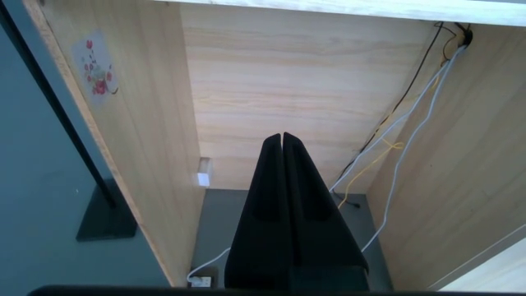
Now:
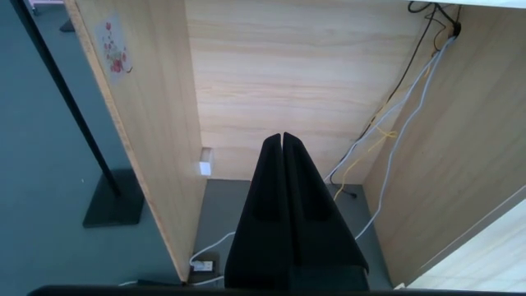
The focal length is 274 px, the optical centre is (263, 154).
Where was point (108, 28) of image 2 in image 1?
[89, 46]
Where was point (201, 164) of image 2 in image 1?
[199, 175]
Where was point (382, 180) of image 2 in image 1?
[387, 192]
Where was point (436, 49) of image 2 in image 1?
[446, 58]
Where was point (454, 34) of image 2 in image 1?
[465, 43]
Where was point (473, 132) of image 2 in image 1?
[487, 148]
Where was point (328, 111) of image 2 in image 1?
[331, 121]
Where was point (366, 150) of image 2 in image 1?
[370, 160]
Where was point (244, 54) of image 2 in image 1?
[243, 63]
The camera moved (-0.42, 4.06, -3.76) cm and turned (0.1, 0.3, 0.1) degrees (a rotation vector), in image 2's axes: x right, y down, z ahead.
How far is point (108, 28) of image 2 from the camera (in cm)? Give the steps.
Match in image 1: (89, 46)
Lens distortion: small
Without the rotation = (89, 46) rotated by (-0.1, -0.3, -0.1) degrees = (87, 46)
Disparity in x = 87 - 108 = -21 px
Pixels from centre = 87 - 263 = -176 px
Depth = (focal length * move right - pixels from centre * move ahead) / disparity = (274 * (-0.42) - (-176) * (-3.76)) / (-21) = (-115.08 - 661.76) / (-21) = -776.84 / (-21) = 37.0 cm
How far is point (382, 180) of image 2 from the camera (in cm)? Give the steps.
Match in image 1: (387, 192)
Lens distortion: small
Without the rotation = (387, 192) rotated by (-0.1, -0.3, -0.1) degrees = (385, 192)
Disparity in y = 192 - 180 = 12 px
Pixels from centre = 192 - 154 = 38 px
Depth = (focal length * move down - pixels from centre * move ahead) / disparity = (274 * 4.06 - 38 * (-3.76)) / 12 = (1112.44 - (-142.88)) / 12 = 1255.32 / 12 = 104.6 cm
